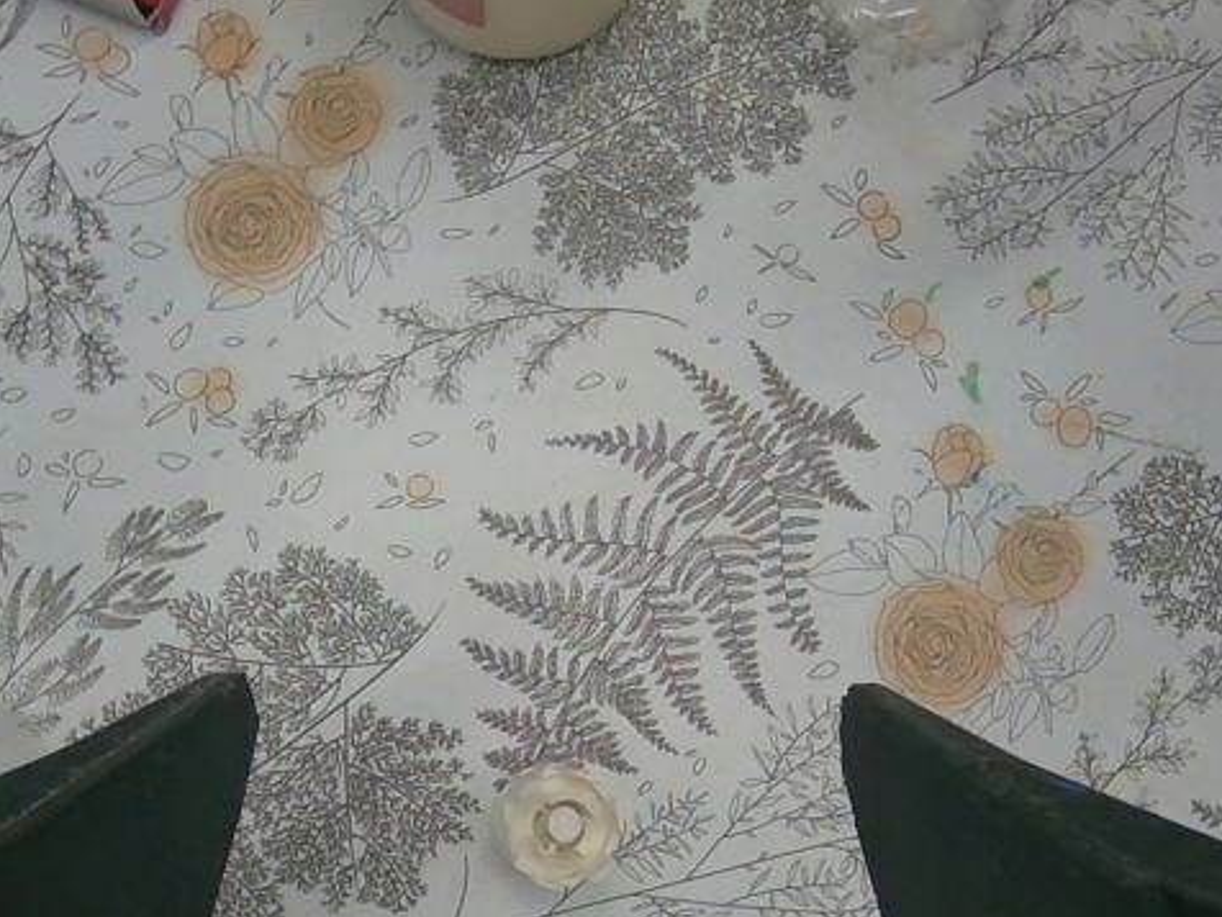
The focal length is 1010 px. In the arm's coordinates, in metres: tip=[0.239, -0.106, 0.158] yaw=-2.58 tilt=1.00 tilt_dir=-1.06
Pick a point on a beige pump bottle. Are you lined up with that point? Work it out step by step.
Beige pump bottle: at (496, 6)
Where the gripper would land if lowered vertically: (509, 703)
Gap right in the picture ≈ -0.008 m
Gap up in the picture ≈ 0.188 m
Picture right, in the arm's axes = (cos(yaw), sin(yaw)) = (cos(-2.58), sin(-2.58)) = (-0.846, -0.533)
Picture up, in the arm's axes = (-sin(yaw), cos(yaw)) = (0.533, -0.846)
Move = gap right * picture right + gap up * picture up = -0.008 * (-0.846, -0.533) + 0.188 * (0.533, -0.846) = (0.107, -0.155) m
New position = tip + move = (0.239, -0.106) + (0.107, -0.155) = (0.346, -0.261) m
Distance to move = sqrt(0.107^2 + (-0.155)^2) = 0.188 m
Lined up (within 0.02 m)? 0.188 >= 0.02, so no
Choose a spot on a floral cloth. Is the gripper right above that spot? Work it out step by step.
Floral cloth: at (614, 399)
Where the gripper would land if lowered vertically: (509, 703)
Gap right in the picture ≈ 0.030 m
Gap up in the picture ≈ 0.089 m
Picture right, in the arm's axes = (cos(yaw), sin(yaw)) = (cos(-2.58), sin(-2.58)) = (-0.846, -0.533)
Picture up, in the arm's axes = (-sin(yaw), cos(yaw)) = (0.533, -0.846)
Move = gap right * picture right + gap up * picture up = 0.030 * (-0.846, -0.533) + 0.089 * (0.533, -0.846) = (0.022, -0.091) m
New position = tip + move = (0.239, -0.106) + (0.022, -0.091) = (0.261, -0.197) m
Distance to move = sqrt(0.022^2 + (-0.091)^2) = 0.094 m
Lined up (within 0.02 m)? 0.094 >= 0.02, so no
